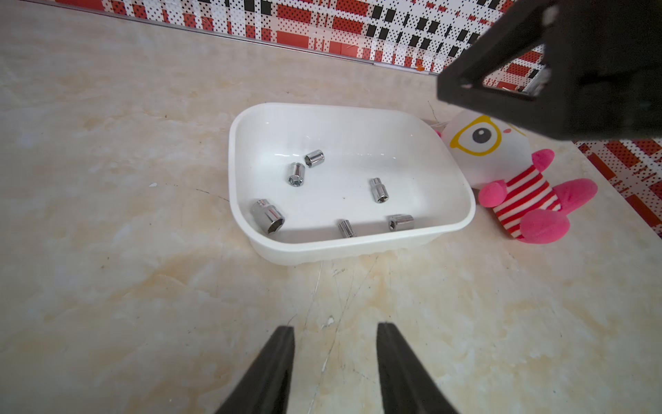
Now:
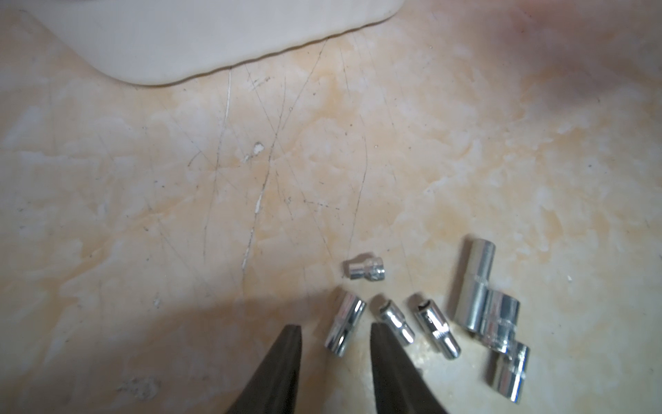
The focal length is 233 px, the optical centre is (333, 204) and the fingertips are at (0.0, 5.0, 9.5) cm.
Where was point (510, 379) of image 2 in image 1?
out of view
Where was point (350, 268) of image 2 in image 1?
out of view
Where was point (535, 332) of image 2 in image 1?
out of view
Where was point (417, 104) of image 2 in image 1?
[434, 309]
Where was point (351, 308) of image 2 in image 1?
out of view
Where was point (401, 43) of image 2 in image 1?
[428, 261]
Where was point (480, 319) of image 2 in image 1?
out of view
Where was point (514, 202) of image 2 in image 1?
[496, 409]
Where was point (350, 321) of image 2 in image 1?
out of view
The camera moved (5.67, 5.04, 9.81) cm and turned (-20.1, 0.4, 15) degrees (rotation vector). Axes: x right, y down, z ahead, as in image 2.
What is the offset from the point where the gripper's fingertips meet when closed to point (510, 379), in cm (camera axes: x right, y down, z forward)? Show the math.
Match in image 1: out of view, so can't triangulate
Depth ≈ 11.5 cm
Right of the camera ≈ 8.7 cm
Down from the camera ≈ 8.1 cm
From the fingertips = (right, down, depth) − fingertips = (8.7, 8.1, 11.5) − (0.0, 5.0, 9.5) = (8.7, 3.1, 2.0) cm
Between the fingers? no
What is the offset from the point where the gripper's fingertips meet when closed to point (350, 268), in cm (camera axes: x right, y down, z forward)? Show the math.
Match in image 1: out of view, so can't triangulate
Depth ≈ 12.2 cm
Right of the camera ≈ 0.9 cm
Down from the camera ≈ 3.2 cm
From the fingertips = (right, down, depth) − fingertips = (0.9, 3.2, 12.2) − (0.0, 5.0, 9.5) = (0.9, -1.8, 2.7) cm
Between the fingers? no
